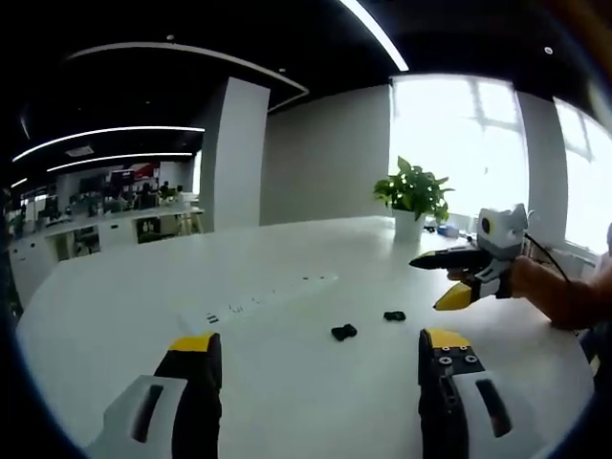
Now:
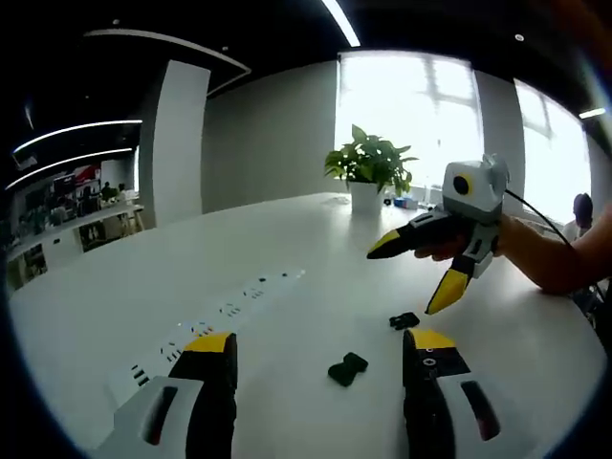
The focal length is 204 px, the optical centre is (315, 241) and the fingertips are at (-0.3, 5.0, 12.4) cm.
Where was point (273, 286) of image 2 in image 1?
[307, 285]
